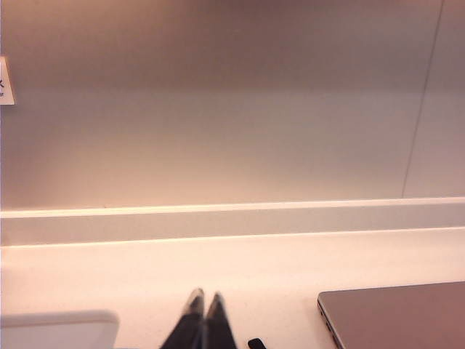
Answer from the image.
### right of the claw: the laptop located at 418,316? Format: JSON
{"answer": true}

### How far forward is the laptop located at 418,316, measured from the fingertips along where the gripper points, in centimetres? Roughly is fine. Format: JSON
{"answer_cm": 18}

